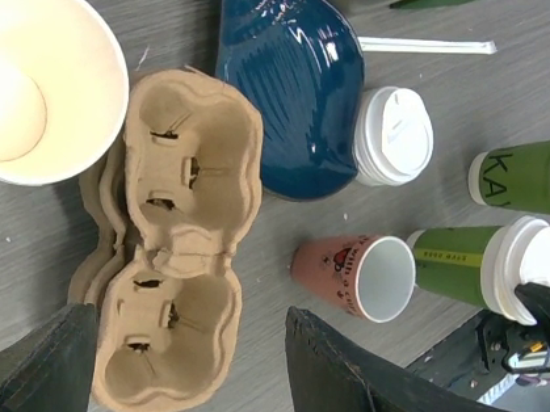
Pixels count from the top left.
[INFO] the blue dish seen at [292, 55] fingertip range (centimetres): 33
